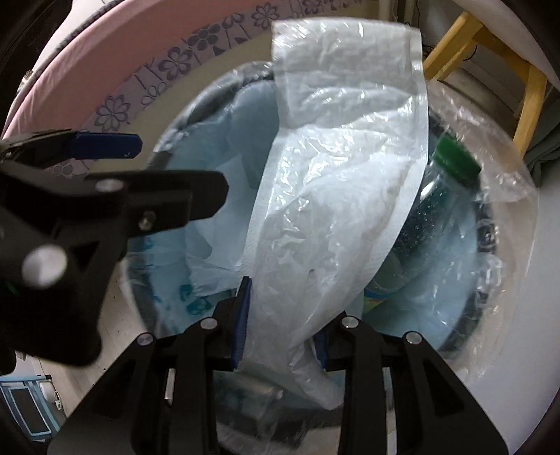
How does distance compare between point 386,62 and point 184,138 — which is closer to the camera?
point 386,62

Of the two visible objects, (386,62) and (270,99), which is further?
(270,99)

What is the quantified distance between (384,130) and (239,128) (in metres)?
0.11

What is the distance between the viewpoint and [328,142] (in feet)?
0.45

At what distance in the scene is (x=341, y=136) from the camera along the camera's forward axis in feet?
0.43

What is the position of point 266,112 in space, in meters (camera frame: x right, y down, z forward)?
(-0.010, -0.097, 0.156)

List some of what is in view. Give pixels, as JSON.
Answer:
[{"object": "green cap", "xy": [455, 161]}, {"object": "long padded wrapper", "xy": [336, 196]}]

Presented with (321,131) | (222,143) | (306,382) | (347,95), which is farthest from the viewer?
(222,143)

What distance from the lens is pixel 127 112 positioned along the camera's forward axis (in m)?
0.31

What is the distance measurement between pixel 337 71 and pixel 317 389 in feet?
0.63

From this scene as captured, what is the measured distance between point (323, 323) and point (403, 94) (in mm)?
140

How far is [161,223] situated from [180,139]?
101mm

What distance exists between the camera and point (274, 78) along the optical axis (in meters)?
0.13

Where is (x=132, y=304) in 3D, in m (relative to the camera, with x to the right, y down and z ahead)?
(-0.096, 0.049, 0.112)

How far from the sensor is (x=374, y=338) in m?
0.06

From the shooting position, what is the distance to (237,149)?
173mm

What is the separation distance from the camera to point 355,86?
0.369 ft

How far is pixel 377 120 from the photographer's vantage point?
0.373ft
